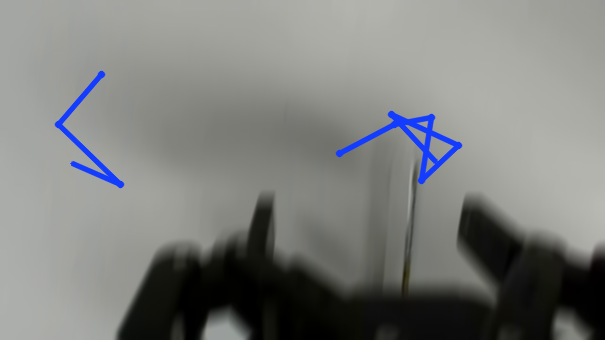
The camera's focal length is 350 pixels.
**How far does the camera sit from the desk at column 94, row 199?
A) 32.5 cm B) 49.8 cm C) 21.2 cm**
C

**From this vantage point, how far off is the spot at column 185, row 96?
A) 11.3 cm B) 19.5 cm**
B

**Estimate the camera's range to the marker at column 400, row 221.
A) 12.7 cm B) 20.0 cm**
B

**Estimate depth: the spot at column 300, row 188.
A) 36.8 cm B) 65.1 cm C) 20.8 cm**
C

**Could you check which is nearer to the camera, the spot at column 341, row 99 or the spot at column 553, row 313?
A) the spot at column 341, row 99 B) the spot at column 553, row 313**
B

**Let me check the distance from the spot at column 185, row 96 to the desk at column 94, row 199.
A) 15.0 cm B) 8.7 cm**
B

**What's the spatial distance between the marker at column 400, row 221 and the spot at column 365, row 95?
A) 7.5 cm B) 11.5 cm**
A

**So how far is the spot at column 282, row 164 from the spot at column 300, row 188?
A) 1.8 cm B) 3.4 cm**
A

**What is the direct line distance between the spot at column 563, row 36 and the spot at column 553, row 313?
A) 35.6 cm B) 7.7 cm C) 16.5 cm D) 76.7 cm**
C

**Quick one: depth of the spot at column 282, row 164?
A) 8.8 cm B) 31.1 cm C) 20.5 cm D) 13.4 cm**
C

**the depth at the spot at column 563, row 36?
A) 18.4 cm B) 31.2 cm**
A

